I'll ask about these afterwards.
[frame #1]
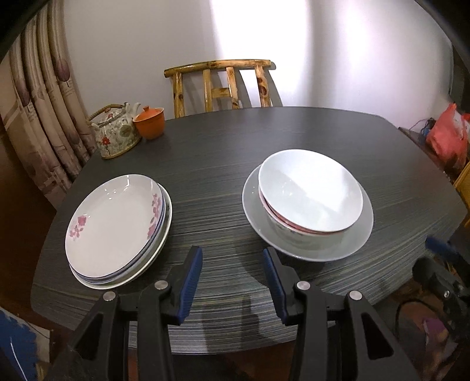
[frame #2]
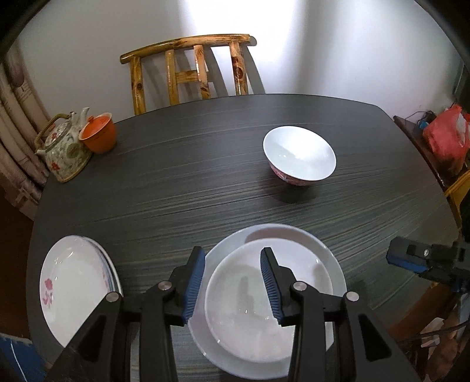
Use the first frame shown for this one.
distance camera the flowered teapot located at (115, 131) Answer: Estimated at 36 centimeters.
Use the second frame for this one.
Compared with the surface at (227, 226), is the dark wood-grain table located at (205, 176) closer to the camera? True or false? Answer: false
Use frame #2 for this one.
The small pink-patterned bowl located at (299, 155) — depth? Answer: Close to 26 centimeters.
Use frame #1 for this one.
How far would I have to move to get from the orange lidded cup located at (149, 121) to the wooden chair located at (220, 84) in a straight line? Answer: Approximately 37 centimeters.
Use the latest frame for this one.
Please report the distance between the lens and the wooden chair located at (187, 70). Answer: 44 centimeters from the camera.
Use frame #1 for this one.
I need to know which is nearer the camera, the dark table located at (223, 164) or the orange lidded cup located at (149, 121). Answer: The dark table sits closer.
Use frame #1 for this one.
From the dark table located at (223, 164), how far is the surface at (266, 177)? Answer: About 17 centimeters, straight-line.
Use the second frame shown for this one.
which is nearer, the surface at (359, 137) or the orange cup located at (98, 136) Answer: the orange cup located at (98, 136)
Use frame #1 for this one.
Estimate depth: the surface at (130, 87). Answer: Looks like 57 centimeters.
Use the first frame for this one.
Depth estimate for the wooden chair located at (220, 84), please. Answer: Close to 60 centimeters.
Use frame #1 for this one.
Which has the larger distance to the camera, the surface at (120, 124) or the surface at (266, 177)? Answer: Farther: the surface at (120, 124)
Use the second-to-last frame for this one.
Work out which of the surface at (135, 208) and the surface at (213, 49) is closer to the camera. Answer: The surface at (135, 208) is nearer.
